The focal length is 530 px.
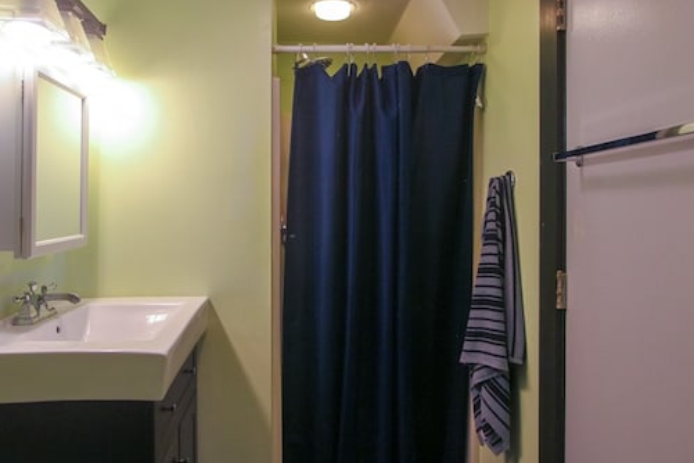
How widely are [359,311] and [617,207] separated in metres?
1.17

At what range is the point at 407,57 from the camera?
101 inches

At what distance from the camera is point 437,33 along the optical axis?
7.72ft

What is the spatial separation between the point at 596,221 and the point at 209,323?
141 cm

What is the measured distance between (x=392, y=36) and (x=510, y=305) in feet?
5.71

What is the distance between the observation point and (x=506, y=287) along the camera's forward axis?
1874 millimetres

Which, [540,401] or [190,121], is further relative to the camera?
[190,121]

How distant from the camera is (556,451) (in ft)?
5.05

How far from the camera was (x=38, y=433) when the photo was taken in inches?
48.3

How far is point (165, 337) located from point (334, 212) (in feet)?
3.26

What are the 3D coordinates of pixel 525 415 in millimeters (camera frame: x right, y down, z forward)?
(601, 619, 1791)

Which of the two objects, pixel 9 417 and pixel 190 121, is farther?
pixel 190 121

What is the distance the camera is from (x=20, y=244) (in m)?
1.43

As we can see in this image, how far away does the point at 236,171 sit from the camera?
2.08 m

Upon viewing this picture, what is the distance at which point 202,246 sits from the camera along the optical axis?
6.75 feet

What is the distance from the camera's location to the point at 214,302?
2.06 meters

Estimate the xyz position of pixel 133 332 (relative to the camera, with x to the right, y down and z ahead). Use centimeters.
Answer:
(-75, 35, 184)

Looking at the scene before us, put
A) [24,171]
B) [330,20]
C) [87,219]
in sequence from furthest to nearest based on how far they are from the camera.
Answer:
[330,20] > [87,219] > [24,171]

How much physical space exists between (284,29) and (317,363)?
5.67ft

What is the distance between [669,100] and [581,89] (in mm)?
361

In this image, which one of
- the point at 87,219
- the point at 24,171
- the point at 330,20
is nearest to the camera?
the point at 24,171

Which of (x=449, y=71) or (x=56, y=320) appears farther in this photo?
(x=449, y=71)

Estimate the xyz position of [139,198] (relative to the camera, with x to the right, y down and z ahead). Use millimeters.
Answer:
(-804, -125, 2047)
